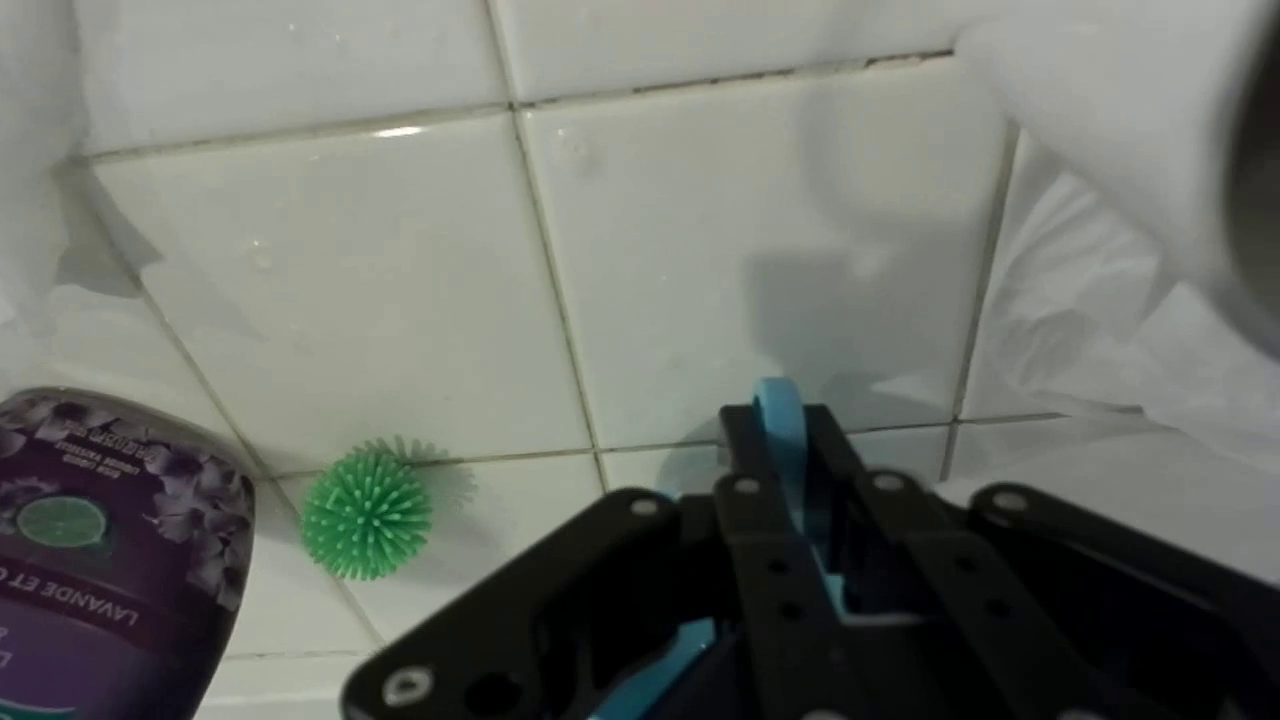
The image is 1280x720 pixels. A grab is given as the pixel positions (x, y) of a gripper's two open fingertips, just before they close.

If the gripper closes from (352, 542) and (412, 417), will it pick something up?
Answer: No

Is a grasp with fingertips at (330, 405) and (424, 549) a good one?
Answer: Yes

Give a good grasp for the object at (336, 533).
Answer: [[312, 411], [436, 547]]

